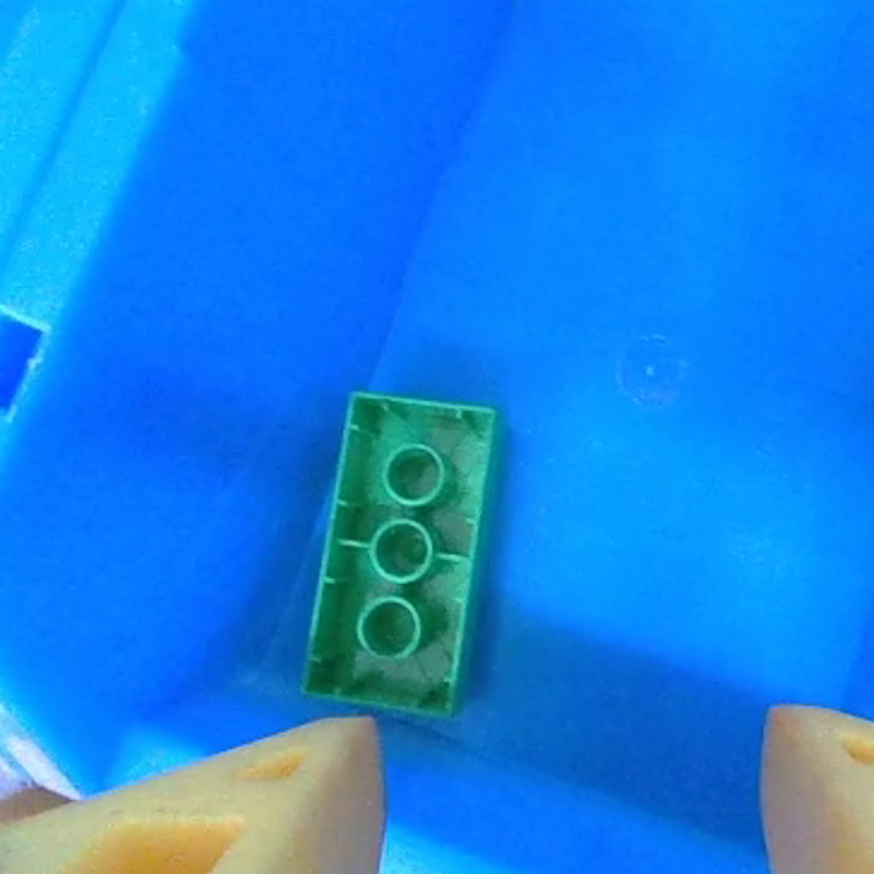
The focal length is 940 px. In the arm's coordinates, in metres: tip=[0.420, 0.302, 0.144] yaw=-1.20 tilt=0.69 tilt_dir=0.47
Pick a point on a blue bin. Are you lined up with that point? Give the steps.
Blue bin: pixel (851, 186)
Going straight down, the gripper lands at: (617, 689)
Offset right in the image ≈ 0.060 m
Offset up in the image ≈ 0.115 m
Image right, in the arm's axes = (cos(yaw), sin(yaw)) = (cos(-1.20), sin(-1.20)) = (0.362, -0.932)
Image up, in the arm's axes = (-sin(yaw), cos(yaw)) = (0.932, 0.362)
Move = offset right × image right + offset up × image up = 0.060 × (0.362, -0.932) + 0.115 × (0.932, 0.362) = (0.129, -0.014) m
Target = tip + move = (0.420, 0.302) + (0.129, -0.014) = (0.549, 0.288) m
Length of the move = √(0.129² + (-0.014)²) = 0.130 m
Lined up (within 0.02 m)? 0.130 ≥ 0.02, so no
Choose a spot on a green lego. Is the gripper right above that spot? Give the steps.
Green lego: pixel (411, 483)
Going straight down, the gripper lands at: (617, 689)
Offset right in the image ≈ -0.042 m
Offset up in the image ≈ 0.044 m
Image right, in the arm's axes = (cos(yaw), sin(yaw)) = (cos(-1.20), sin(-1.20)) = (0.362, -0.932)
Image up, in the arm's axes = (-sin(yaw), cos(yaw)) = (0.932, 0.362)
Move = offset right × image right + offset up × image up = -0.042 × (0.362, -0.932) + 0.044 × (0.932, 0.362) = (0.026, 0.055) m
Target = tip + move = (0.420, 0.302) + (0.026, 0.055) = (0.446, 0.357) m
Length of the move = √(0.026² + 0.055²) = 0.061 m
Lined up (within 0.02 m)? 0.061 ≥ 0.02, so no
